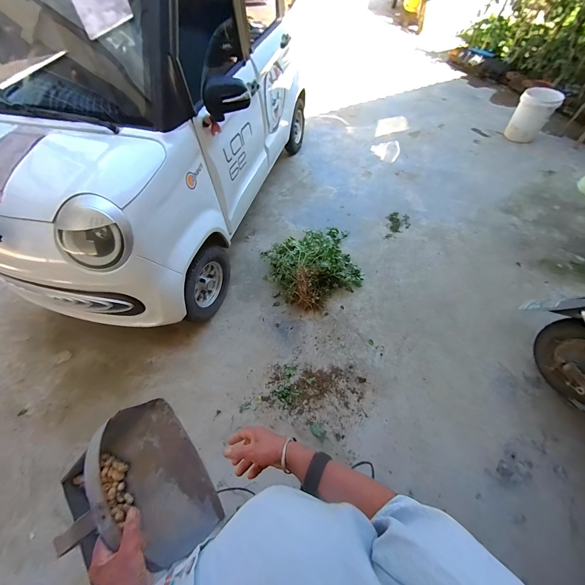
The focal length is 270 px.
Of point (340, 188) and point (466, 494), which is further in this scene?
point (340, 188)

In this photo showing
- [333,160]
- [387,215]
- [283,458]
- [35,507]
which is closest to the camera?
[283,458]

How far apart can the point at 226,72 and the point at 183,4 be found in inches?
40.82

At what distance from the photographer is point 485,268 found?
6.143 ft

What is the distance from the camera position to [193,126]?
1170 mm

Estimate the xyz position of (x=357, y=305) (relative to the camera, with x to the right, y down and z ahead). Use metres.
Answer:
(0.416, 0.080, 1.721)

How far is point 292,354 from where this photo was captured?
1.529m

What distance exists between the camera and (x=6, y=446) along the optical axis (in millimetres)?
1239

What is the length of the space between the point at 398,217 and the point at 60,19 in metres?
2.273

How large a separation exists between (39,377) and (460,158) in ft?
10.812

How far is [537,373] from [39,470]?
246.5 cm

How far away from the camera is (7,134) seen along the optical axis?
106.9 cm

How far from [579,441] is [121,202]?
2255 mm

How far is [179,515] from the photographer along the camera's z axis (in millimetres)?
503

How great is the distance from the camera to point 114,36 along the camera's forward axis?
1.645 m

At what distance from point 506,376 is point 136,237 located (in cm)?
195.6

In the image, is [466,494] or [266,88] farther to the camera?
[266,88]

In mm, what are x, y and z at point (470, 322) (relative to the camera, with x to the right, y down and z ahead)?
(1069, 180, 1623)

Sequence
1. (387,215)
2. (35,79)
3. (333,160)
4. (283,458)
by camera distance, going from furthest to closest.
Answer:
(333,160) > (387,215) > (35,79) > (283,458)

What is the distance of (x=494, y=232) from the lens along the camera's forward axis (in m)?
2.065

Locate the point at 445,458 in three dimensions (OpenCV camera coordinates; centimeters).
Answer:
(69.1, 74.9, 122.5)

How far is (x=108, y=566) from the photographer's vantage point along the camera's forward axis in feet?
1.232

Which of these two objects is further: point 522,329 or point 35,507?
point 522,329
